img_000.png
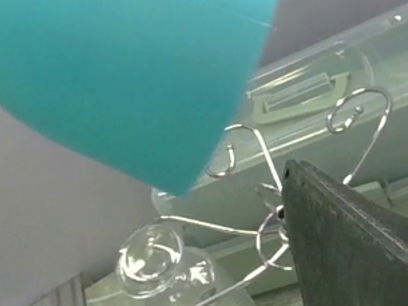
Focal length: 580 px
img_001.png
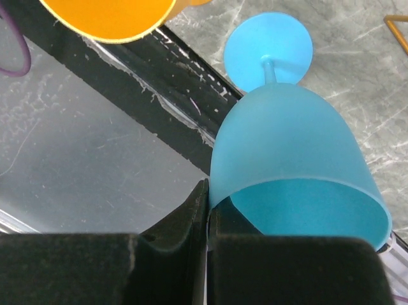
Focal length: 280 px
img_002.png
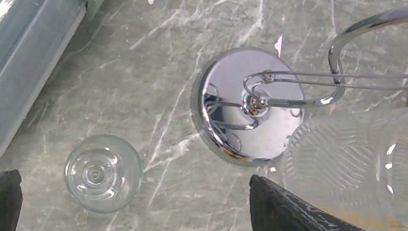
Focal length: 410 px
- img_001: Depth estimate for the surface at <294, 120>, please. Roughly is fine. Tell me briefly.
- The depth is 12cm.
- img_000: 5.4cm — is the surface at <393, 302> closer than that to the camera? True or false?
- False
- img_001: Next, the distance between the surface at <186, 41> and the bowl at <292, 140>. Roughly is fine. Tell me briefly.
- I'd say 23cm.
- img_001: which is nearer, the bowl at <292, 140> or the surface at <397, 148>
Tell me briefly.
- It's the bowl at <292, 140>.
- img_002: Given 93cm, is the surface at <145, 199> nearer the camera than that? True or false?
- True
